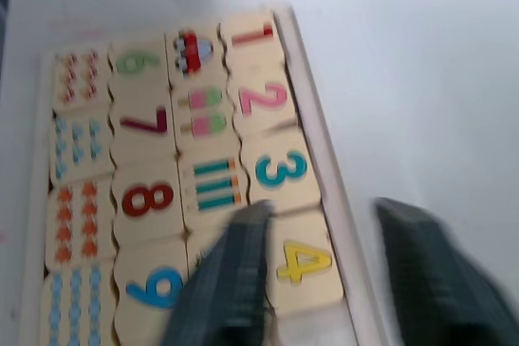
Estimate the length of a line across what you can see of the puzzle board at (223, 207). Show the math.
Physical size ~ 12.3 cm
Edges: (43, 243), (339, 184)
Size in pixels = sqrt((339 - 43)**2 + (243 - 184)**2) = 302 px
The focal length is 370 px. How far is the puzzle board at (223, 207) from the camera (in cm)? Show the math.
Distance from the camera = focal length * physical size / size in pixels = 370 * 12.3 / 302 = 15.1 cm
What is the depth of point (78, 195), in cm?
15.5
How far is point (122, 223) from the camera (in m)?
0.15
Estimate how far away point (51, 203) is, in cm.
15.4
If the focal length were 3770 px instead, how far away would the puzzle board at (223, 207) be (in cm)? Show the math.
Distance from the camera = focal length * physical size / size in pixels = 3770 * 12.3 / 302 = 153.5 cm
